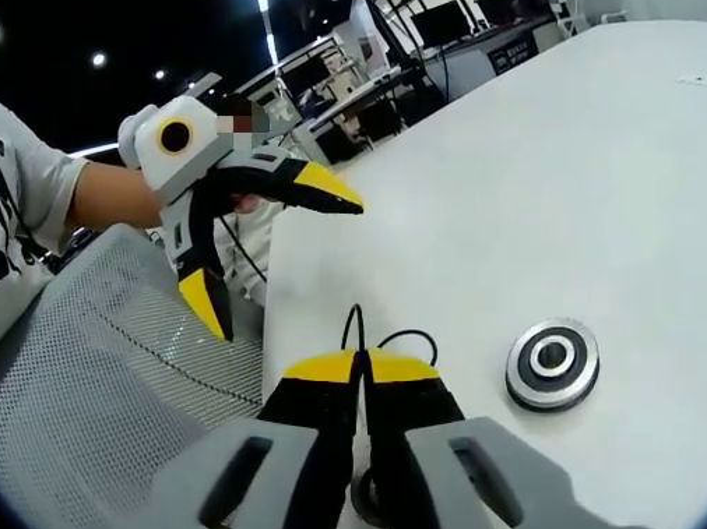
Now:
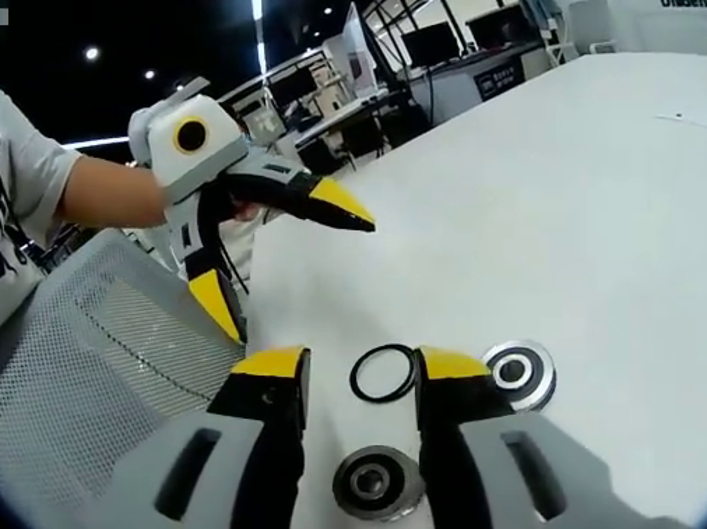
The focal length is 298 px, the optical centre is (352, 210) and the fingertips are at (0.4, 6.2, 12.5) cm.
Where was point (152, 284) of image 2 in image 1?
[168, 279]
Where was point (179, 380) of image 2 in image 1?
[202, 377]
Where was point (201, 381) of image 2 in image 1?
[225, 377]
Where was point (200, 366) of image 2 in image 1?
[224, 361]
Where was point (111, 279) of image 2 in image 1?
[124, 277]
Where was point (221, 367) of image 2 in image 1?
[243, 363]
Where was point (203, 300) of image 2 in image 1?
[190, 300]
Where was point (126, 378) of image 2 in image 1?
[142, 376]
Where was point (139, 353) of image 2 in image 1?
[157, 351]
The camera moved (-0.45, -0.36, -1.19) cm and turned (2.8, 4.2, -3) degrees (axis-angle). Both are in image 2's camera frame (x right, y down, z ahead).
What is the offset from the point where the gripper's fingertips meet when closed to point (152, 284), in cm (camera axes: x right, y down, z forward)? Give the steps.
In image 1: (168, 279)
Lens distortion: too large to triangulate
Depth by eye: about 24.5 cm
Right of the camera: about -20.2 cm
Down from the camera: about 7.4 cm
From the fingertips = (right, down, depth) - fingertips = (-20.2, 7.4, 24.5) - (0.4, 6.2, 12.5) = (-20.6, 1.2, 12.0) cm
Would the fingertips close on that exact spot? no
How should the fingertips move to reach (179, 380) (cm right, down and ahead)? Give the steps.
In image 1: (202, 377)
Lens distortion: too large to triangulate
Depth by eye: about 18.4 cm
Right of the camera: about -14.2 cm
Down from the camera: about 13.9 cm
From the fingertips = (right, down, depth) - fingertips = (-14.2, 13.9, 18.4) - (0.4, 6.2, 12.5) = (-14.6, 7.7, 5.9) cm
Would the fingertips close on that exact spot? no
